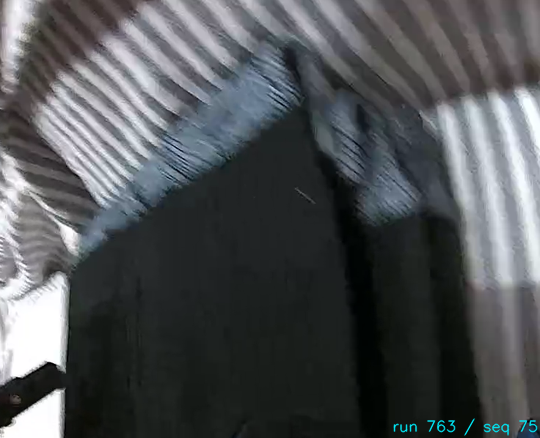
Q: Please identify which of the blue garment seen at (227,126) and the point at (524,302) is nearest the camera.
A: point at (524,302)
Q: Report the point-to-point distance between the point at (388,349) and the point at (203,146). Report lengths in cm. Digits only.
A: 14
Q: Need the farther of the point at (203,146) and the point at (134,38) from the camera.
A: point at (203,146)
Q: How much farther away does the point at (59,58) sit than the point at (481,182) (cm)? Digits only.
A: 3
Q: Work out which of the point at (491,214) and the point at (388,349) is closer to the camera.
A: point at (388,349)
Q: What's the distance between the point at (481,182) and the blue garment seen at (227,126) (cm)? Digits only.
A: 12
